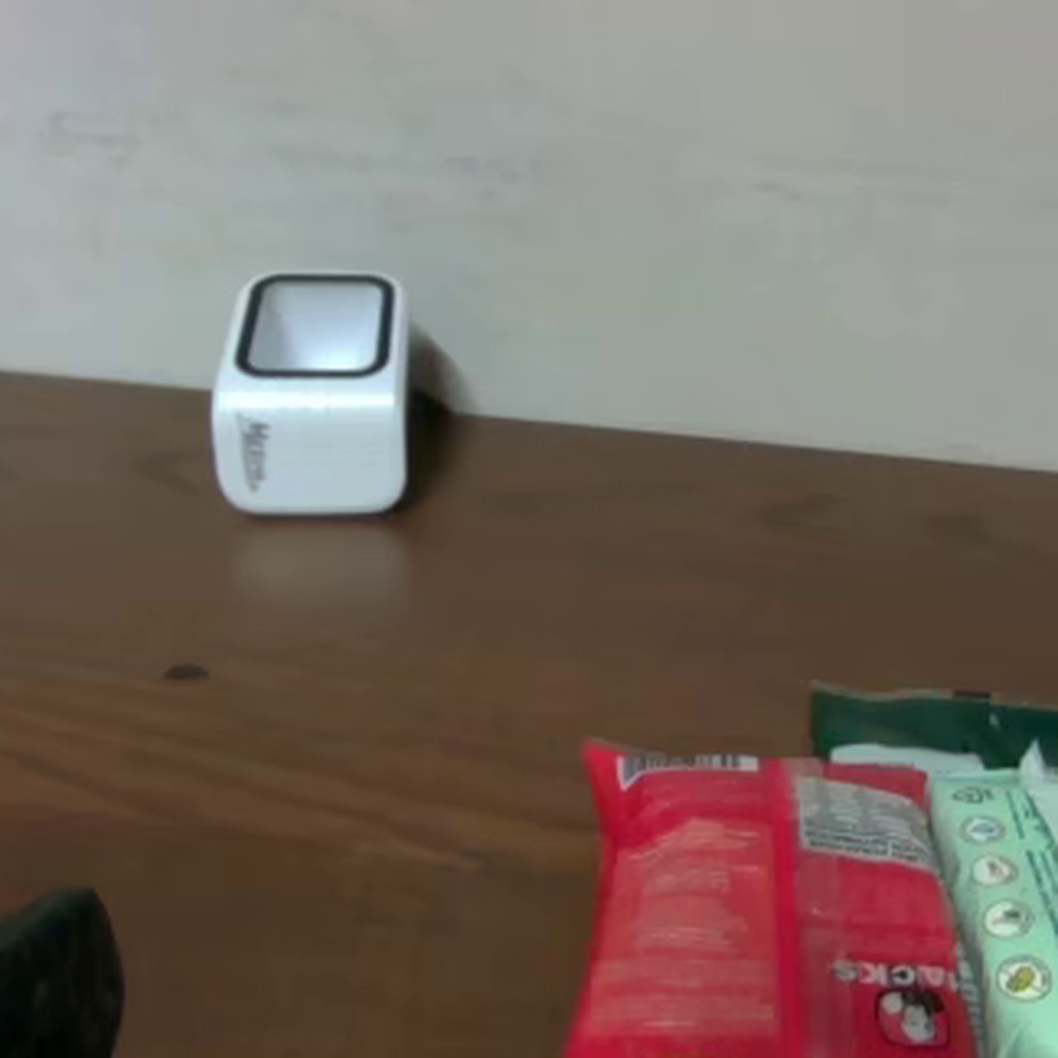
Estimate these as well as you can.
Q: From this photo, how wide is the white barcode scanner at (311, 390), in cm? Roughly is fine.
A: The white barcode scanner at (311, 390): about 9 centimeters.
